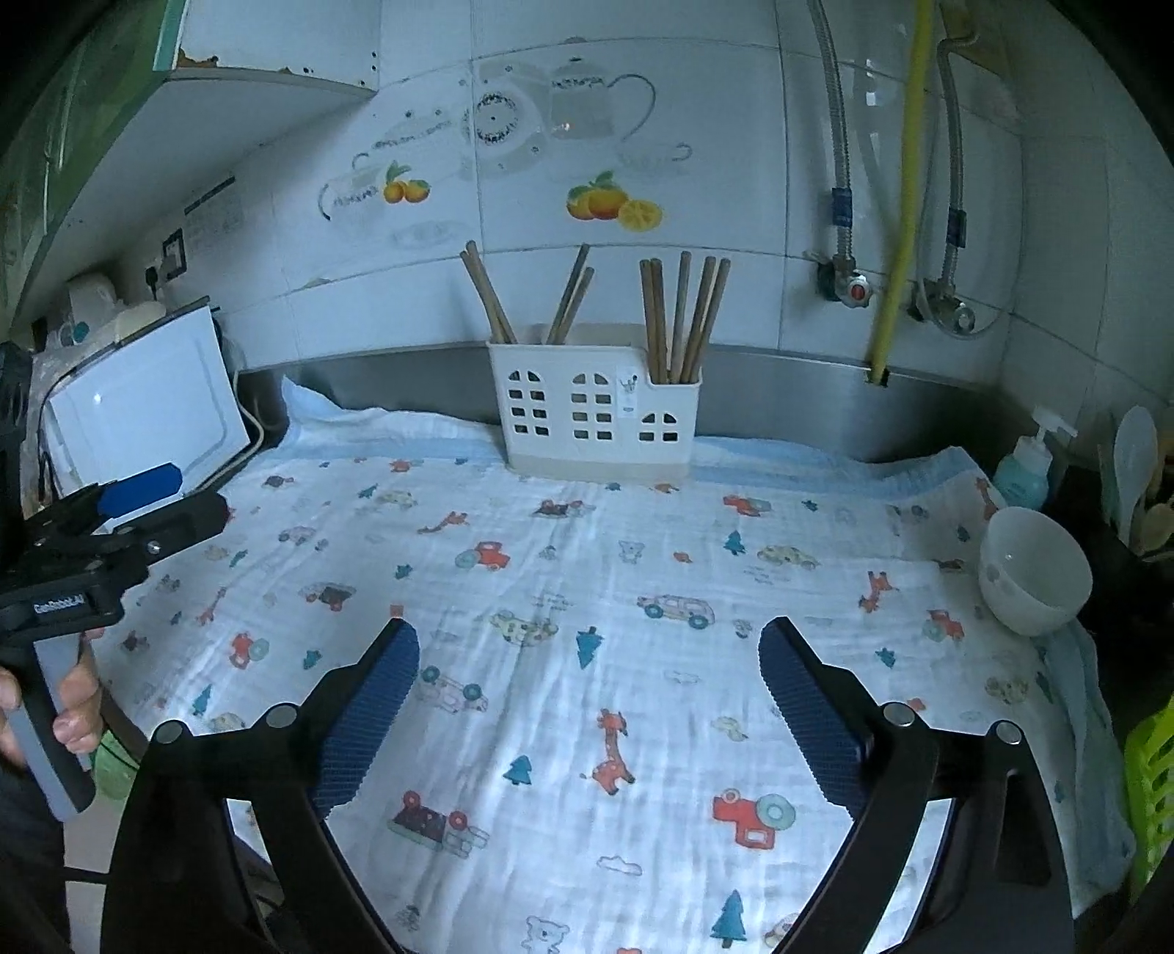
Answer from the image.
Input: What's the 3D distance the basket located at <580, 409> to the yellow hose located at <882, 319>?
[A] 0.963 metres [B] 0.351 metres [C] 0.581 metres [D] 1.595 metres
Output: [B]
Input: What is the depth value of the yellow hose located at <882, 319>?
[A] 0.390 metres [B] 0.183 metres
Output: [A]
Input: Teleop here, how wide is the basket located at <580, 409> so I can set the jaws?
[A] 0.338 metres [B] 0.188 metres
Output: [B]
